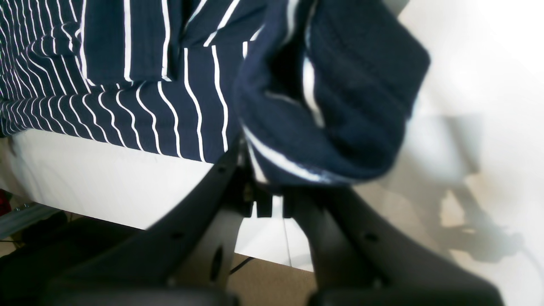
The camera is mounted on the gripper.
What distance is the point at <530, 109> from the camera at?
(A) 11 cm (B) 6 cm
Answer: (A) 11 cm
What's the distance to the point at <205, 140> from the camera position?
(A) 40 cm (B) 29 cm (C) 20 cm
Answer: (C) 20 cm
Can you tell if the point at <160, 192> is more than 50 cm away from the camera?
(A) No (B) Yes
Answer: (A) No
